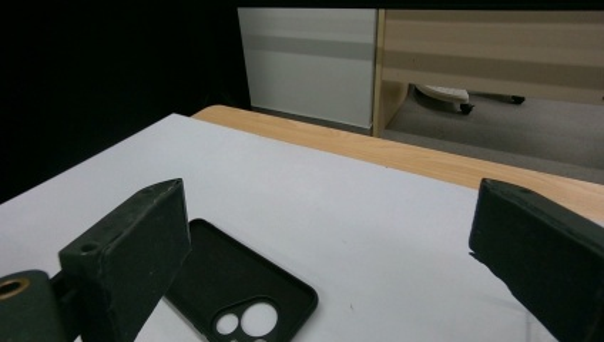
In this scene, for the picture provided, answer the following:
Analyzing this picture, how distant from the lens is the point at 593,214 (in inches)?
12.81

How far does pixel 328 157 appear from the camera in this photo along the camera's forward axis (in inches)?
16.56

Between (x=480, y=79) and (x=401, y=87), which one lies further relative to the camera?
(x=401, y=87)

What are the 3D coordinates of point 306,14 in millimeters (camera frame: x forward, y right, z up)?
(1400, 26, 707)

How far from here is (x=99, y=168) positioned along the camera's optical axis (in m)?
0.443

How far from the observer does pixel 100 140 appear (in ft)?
4.149

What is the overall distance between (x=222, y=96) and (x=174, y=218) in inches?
61.19

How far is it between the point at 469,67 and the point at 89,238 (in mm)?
1418

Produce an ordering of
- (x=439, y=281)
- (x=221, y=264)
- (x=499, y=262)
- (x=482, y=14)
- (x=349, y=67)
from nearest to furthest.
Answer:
1. (x=499, y=262)
2. (x=439, y=281)
3. (x=221, y=264)
4. (x=482, y=14)
5. (x=349, y=67)

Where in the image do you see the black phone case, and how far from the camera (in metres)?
(235, 292), 0.263 metres

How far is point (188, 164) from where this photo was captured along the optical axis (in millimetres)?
434

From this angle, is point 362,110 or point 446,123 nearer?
point 362,110

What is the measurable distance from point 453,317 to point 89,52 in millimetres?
1403

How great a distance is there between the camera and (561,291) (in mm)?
66

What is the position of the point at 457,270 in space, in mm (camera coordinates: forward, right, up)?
(265, 135, -85)

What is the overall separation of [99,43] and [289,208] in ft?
4.046

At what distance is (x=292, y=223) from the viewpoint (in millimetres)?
326

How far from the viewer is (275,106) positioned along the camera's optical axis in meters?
1.806
